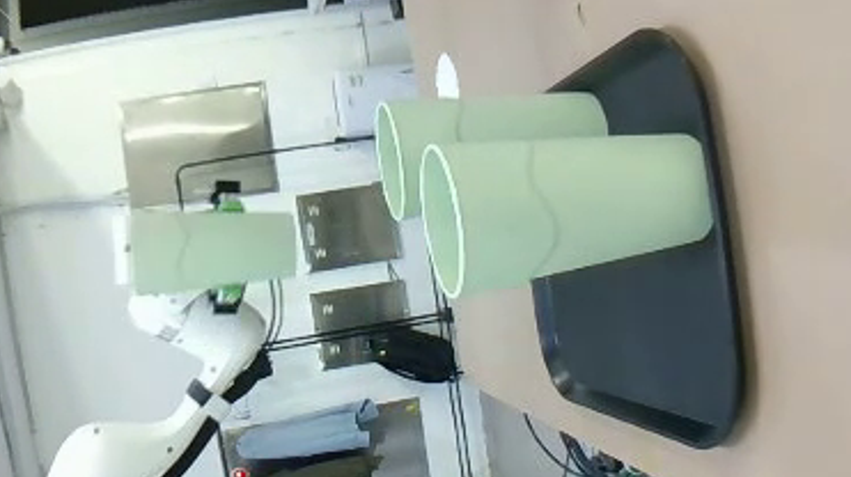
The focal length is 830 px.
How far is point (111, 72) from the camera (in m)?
4.18
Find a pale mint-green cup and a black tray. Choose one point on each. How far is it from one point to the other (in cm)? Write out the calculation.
Pale mint-green cup: pixel (517, 214), depth ≈ 42.1 cm
Black tray: pixel (641, 331), depth ≈ 58.3 cm
Offset across the image ≈ 12.9 cm
Depth offset = 58.3 - 42.1 = 16.2 cm
Distance = √(offset across the image² + depth offset²) = √(12.9² + 16.2²) = 20.7 cm
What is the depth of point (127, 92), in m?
4.20
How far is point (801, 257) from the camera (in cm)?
38.7
